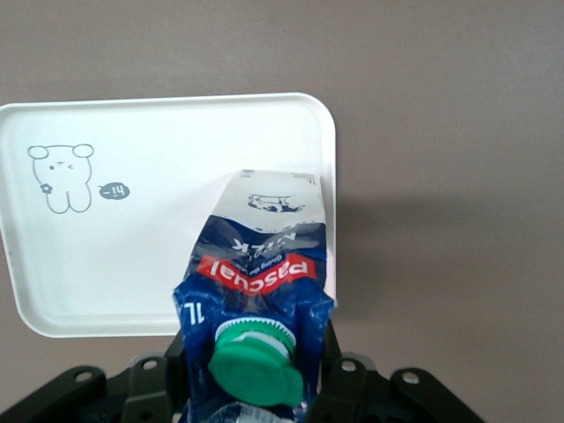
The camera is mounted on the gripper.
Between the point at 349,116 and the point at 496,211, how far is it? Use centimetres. Approximately 16.5 cm
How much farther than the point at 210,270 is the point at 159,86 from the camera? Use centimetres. Approximately 15.7 cm
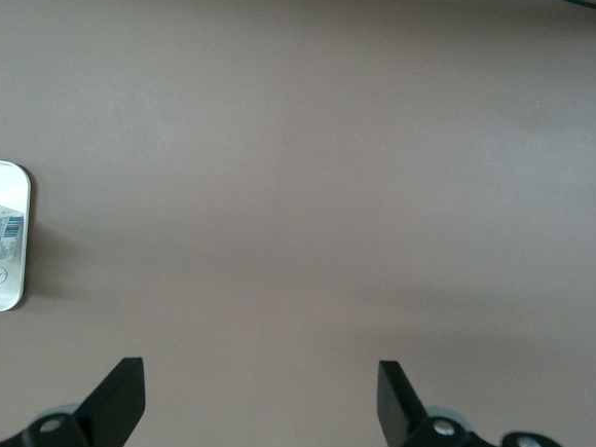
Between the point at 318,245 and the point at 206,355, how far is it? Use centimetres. Approximately 23.5 cm
